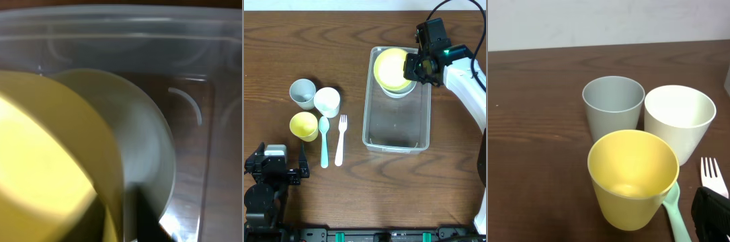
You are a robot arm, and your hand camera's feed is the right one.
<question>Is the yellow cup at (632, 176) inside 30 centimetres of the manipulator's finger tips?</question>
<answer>Yes.</answer>
